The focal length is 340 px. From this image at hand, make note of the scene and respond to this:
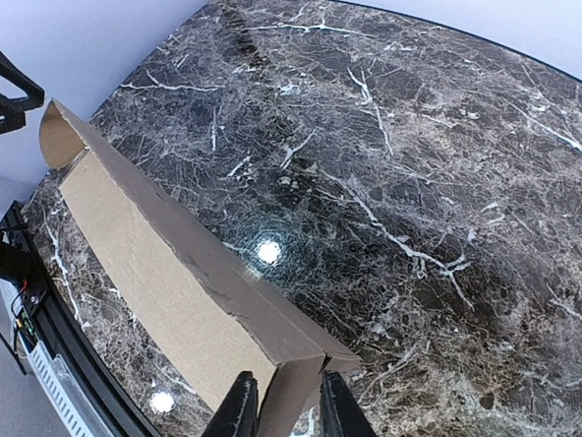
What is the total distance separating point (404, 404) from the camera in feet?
0.886

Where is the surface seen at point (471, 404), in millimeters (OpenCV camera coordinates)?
(169, 173, 251)

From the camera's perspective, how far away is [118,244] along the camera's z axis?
196mm

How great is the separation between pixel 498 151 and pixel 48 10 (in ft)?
2.611

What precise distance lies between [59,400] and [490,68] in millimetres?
783

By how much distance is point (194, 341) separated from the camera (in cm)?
15.8

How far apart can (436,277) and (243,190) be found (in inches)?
9.76

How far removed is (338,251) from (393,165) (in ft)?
0.394

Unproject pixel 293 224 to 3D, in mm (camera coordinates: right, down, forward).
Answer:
(3, 7, 378)

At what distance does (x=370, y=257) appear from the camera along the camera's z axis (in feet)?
1.114

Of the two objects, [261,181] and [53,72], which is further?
[53,72]

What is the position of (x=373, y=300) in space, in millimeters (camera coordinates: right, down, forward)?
(81, 81, 320)

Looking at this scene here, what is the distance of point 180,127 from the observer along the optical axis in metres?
0.500

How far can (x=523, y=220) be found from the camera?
1.005 feet

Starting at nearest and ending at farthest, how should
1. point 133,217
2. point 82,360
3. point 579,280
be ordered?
point 133,217 < point 579,280 < point 82,360

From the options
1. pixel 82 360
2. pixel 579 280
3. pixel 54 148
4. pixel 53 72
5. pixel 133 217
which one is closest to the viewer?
pixel 133 217

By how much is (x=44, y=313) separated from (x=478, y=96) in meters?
0.717

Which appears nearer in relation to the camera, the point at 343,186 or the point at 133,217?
the point at 133,217

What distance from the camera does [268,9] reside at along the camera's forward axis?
593mm

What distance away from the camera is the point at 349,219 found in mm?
362

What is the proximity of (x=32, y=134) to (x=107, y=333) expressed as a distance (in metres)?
0.466

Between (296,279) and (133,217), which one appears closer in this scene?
(133,217)

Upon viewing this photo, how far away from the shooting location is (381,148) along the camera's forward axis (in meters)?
0.389
